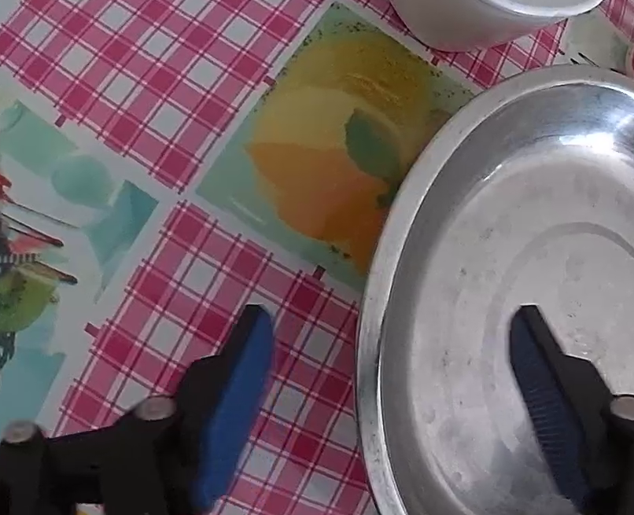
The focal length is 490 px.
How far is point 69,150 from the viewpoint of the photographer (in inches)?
6.85

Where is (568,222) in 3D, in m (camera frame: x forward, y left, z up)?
(0.190, -0.109, 0.013)

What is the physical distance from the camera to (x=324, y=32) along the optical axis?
8.09 inches

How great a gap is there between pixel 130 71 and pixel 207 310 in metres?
0.104

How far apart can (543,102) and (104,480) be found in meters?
0.181

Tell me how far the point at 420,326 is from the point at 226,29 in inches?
5.91

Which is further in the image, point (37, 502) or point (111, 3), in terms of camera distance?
point (111, 3)

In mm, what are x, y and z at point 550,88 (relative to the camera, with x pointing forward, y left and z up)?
(157, -87, 62)

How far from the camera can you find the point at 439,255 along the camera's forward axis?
0.172 meters

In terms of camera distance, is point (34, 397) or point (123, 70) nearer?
point (34, 397)

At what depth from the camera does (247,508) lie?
0.172 m

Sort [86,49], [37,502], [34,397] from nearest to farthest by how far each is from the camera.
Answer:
[37,502] < [34,397] < [86,49]

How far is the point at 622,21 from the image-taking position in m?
0.261

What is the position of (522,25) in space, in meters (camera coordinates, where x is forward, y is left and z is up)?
(0.172, -0.085, 0.097)

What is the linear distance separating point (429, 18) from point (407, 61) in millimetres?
26

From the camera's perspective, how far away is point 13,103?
16.9 cm

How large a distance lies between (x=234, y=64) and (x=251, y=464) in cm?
16.4

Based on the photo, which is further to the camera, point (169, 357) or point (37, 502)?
point (169, 357)

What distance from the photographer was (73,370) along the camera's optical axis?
0.533 feet

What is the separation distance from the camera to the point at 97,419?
16.2cm

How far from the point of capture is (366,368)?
12.9 centimetres

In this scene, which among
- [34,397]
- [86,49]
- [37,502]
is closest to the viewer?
[37,502]

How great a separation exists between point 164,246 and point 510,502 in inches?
6.71
